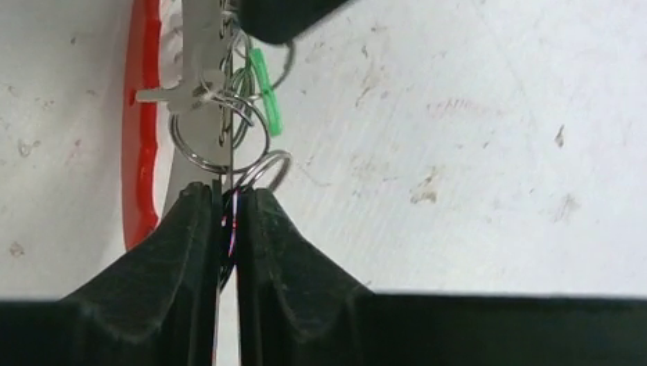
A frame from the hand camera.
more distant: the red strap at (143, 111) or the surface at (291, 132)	surface at (291, 132)
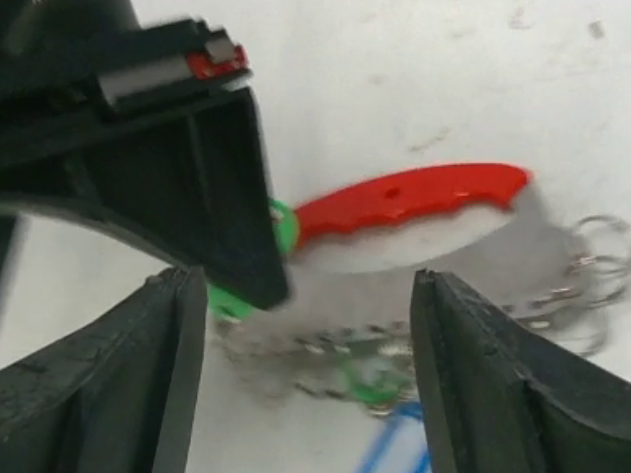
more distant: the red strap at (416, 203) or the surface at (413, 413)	red strap at (416, 203)
